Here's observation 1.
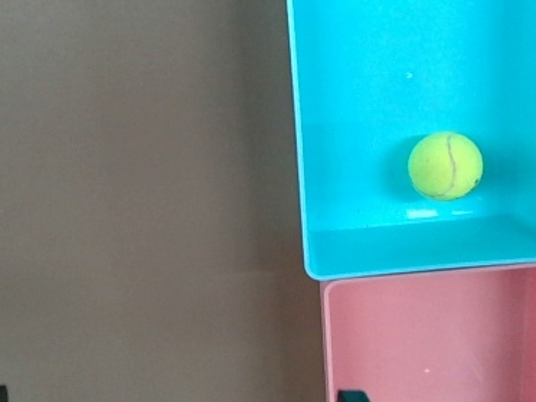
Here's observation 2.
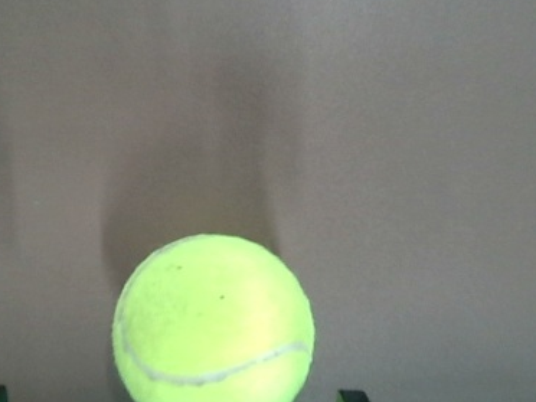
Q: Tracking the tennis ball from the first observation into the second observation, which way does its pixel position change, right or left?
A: left
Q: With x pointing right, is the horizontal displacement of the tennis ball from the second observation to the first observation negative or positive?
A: positive
